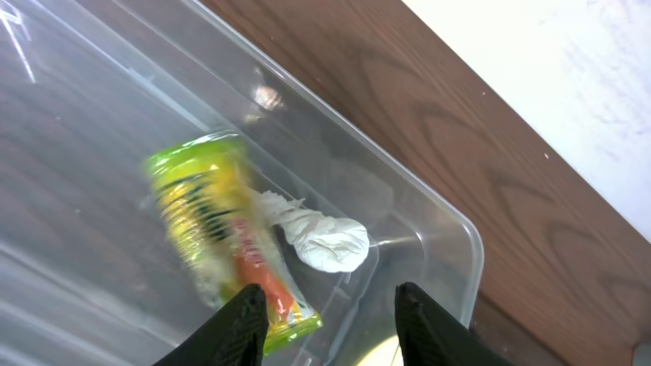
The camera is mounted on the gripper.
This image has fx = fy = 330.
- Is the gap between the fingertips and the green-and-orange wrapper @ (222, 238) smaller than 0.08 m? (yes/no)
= no
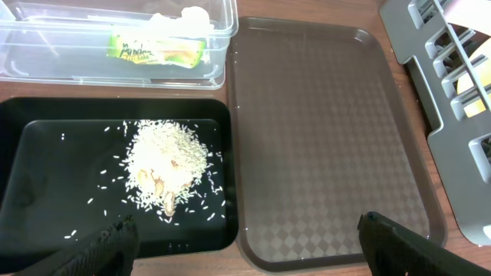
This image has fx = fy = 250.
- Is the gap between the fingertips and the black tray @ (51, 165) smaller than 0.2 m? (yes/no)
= no
